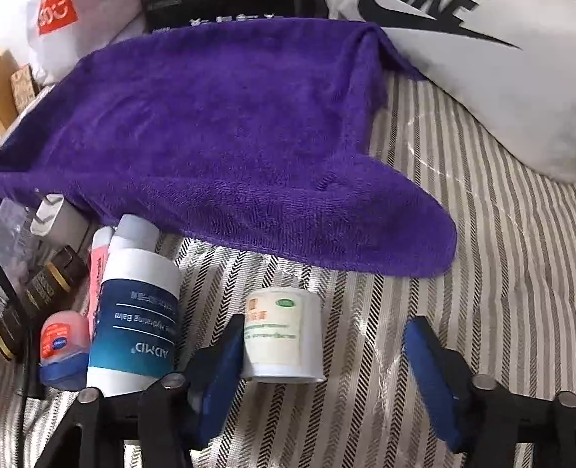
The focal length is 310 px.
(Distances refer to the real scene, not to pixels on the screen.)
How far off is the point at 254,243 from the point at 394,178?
65 millimetres

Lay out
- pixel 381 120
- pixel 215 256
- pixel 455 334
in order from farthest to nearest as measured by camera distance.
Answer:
1. pixel 381 120
2. pixel 215 256
3. pixel 455 334

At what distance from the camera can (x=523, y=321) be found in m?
0.108

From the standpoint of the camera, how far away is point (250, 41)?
241 mm

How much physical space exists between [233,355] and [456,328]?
0.092m

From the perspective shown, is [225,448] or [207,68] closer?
[225,448]

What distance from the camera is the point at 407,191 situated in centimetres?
11.1

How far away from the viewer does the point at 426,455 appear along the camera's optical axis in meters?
0.087

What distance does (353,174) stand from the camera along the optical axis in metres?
0.110

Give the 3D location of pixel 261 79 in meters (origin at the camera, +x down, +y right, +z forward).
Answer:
(-0.121, -0.024, 0.221)

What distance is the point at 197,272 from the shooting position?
14.2 centimetres

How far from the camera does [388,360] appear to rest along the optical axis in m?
0.110

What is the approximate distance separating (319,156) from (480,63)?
12.1cm

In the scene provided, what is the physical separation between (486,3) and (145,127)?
0.248 metres

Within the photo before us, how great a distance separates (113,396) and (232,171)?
129 mm

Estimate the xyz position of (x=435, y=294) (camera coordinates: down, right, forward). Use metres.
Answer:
(0.027, 0.064, 0.122)

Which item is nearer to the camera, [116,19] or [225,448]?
[225,448]

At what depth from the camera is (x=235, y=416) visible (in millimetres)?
105

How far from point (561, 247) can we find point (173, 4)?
45.0 cm

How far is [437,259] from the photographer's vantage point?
0.122 m

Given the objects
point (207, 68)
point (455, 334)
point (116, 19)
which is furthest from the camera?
point (116, 19)

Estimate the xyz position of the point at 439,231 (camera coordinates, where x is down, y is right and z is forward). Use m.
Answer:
(-0.001, 0.065, 0.121)

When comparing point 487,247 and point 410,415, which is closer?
point 410,415
